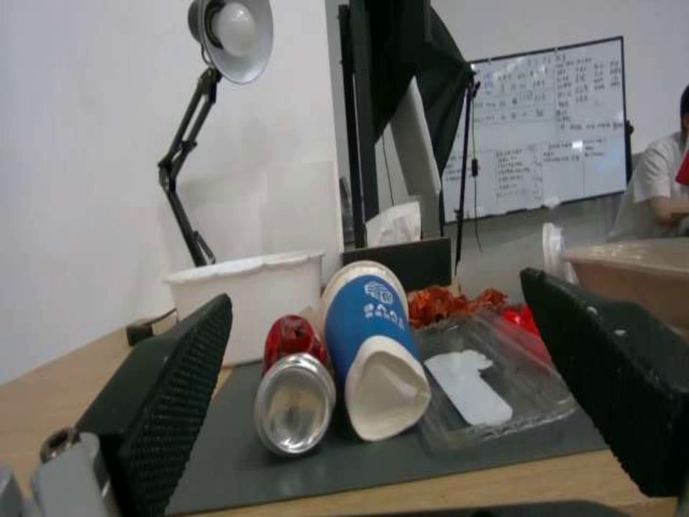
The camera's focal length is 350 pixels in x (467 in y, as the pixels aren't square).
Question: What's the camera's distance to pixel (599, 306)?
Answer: Close to 3.4 in.

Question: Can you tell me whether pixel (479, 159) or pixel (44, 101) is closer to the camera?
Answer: Pixel (44, 101) is in front.

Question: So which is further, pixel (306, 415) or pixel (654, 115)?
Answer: That's pixel (654, 115).

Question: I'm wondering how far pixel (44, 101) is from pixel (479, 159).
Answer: Looks like 98.9 in.

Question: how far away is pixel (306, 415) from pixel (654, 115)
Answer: Around 138.7 in.

